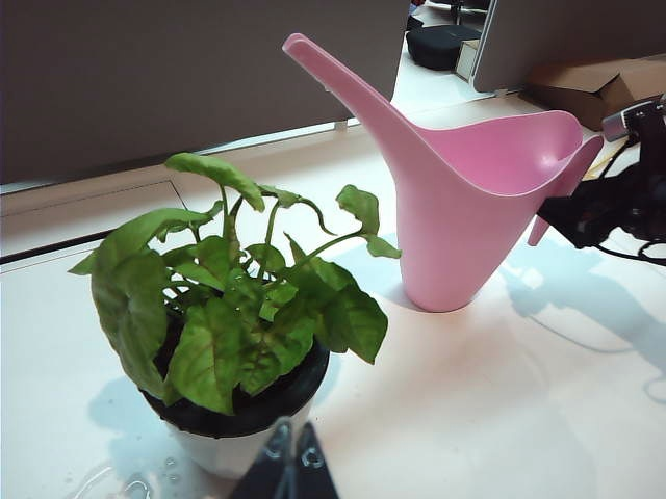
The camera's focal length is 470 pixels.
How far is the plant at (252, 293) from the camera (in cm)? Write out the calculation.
Physical size ≈ 17.3 cm
Edges: (84, 259), (386, 320)
Size in pixels = √((386 − 84)² + (320 − 259)²) = 308 px
Distance from the camera = focal length × physical size / size in pixels = 470 × 17.3 / 308 = 26.4 cm
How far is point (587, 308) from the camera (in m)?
0.577
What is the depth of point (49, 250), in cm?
56.0
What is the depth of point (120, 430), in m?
0.409
